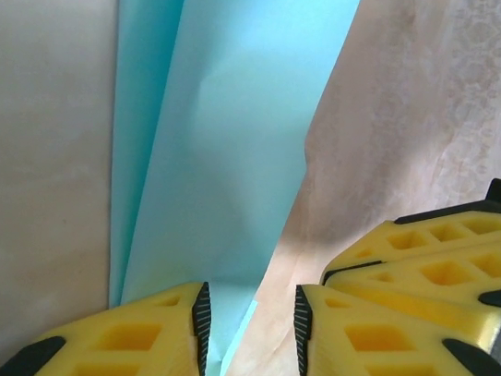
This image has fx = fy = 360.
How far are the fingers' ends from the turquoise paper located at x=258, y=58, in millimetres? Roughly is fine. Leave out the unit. 61
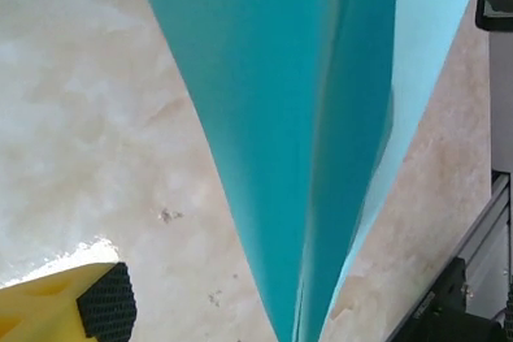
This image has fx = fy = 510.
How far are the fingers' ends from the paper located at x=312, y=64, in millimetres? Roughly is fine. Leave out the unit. 42
